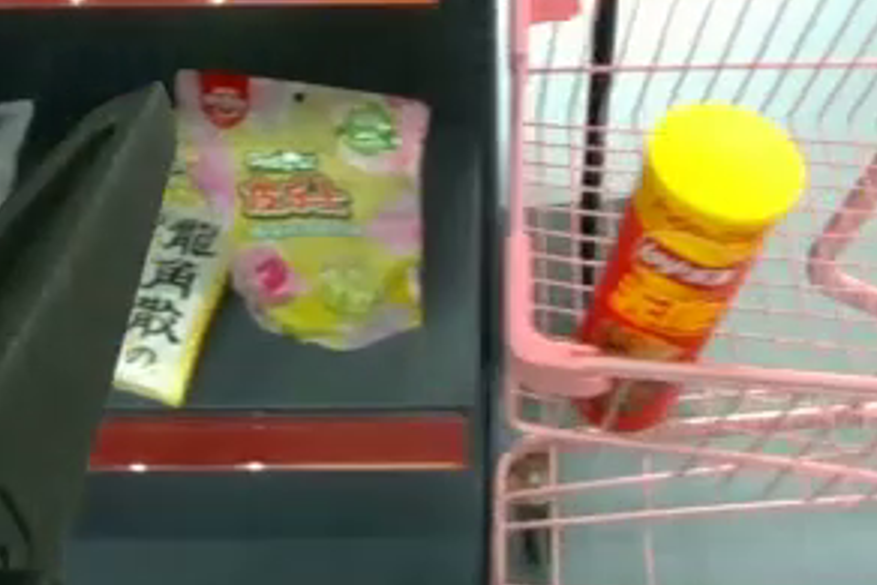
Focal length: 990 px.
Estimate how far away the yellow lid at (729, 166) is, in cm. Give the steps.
Physical size ≈ 6.9 cm
Opposite edges: (655, 129), (797, 200)
Apparent size = √((797 − 655)² + (200 − 129)²) = 159 px
Depth = focal length × physical size / apparent size = 990 × 6.9 / 159 = 43.0 cm
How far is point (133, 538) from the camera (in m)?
1.03
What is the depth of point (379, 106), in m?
0.62
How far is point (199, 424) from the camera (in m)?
0.69
